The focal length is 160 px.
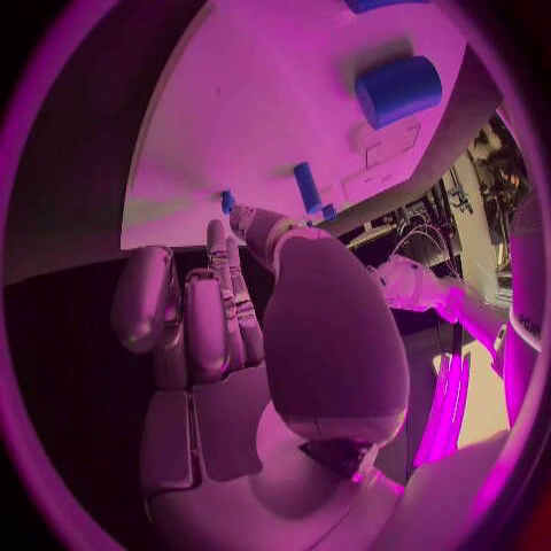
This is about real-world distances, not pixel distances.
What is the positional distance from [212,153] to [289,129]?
0.060 metres

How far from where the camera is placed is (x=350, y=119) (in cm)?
9.9

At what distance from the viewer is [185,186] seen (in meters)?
0.111

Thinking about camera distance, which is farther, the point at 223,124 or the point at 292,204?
the point at 292,204

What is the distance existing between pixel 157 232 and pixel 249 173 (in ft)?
0.399

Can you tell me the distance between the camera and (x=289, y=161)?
0.136 metres

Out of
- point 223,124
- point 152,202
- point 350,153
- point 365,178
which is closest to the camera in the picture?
point 223,124

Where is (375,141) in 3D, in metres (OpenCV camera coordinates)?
(0.101, -0.104, 0.109)

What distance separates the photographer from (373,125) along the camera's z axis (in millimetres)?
76

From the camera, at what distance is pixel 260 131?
9.3 cm

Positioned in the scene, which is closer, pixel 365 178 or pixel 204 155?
pixel 204 155

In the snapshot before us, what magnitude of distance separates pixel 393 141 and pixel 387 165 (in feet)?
0.273

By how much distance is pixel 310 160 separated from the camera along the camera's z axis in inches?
5.62

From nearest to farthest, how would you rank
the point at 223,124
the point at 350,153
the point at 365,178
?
1. the point at 223,124
2. the point at 350,153
3. the point at 365,178

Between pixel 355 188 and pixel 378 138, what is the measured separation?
0.129 meters

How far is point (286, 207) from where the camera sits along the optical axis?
23.3cm

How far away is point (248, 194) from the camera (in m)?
0.163

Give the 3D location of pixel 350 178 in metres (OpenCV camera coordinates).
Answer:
(0.116, -0.114, 0.194)

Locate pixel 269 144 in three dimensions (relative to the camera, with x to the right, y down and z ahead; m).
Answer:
(-0.002, -0.084, 0.107)

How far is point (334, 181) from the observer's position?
0.649 ft

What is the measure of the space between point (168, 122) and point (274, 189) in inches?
5.28

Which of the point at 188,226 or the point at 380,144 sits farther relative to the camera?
the point at 188,226

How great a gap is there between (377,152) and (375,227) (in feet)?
5.234
